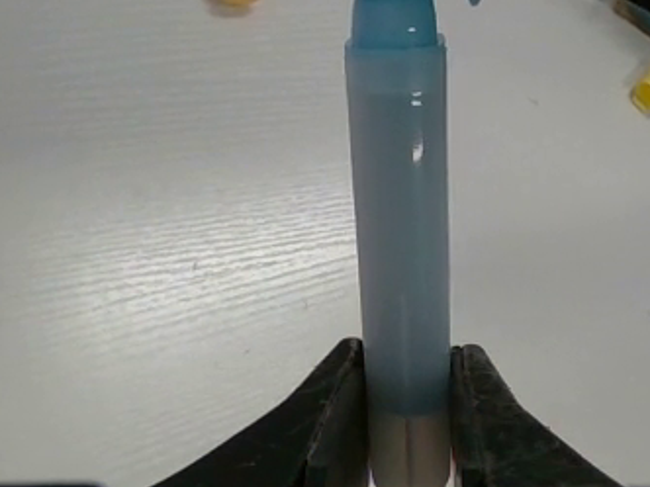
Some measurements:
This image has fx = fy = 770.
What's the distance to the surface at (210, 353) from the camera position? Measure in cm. 35.3
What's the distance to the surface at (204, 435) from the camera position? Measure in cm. 34.0
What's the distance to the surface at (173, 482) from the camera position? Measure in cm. 8.1
